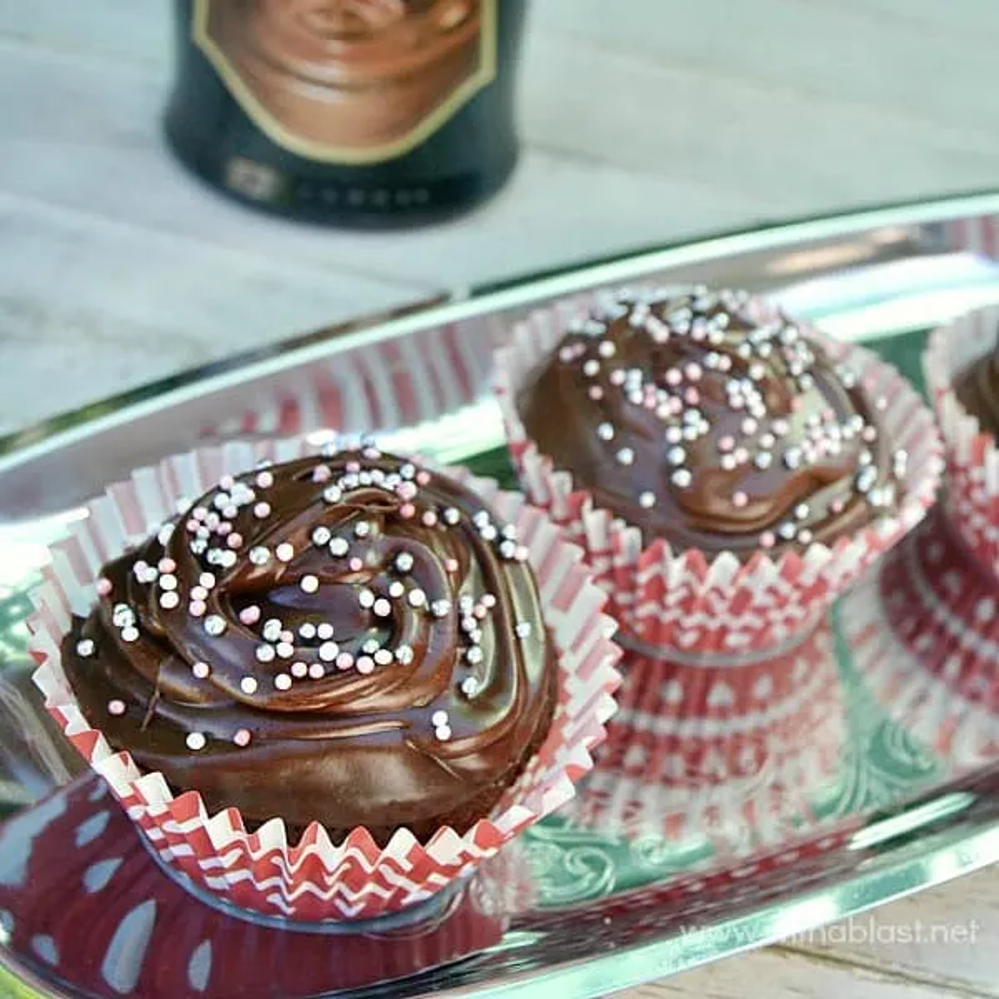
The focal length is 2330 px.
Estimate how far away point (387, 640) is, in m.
0.280
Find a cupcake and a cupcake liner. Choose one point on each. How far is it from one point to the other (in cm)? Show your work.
Cupcake: pixel (325, 673), depth ≈ 27.5 cm
Cupcake liner: pixel (322, 859), depth ≈ 27.0 cm
Gap in the image plane ≈ 2.1 cm
Depth gap = 27.5 − 27.0 = 0.5 cm
Distance = √(gap in the image plane² + depth gap²) = √(2.1² + 0.5²) = 2.2 cm
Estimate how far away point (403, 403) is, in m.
0.357
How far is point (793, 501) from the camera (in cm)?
32.6
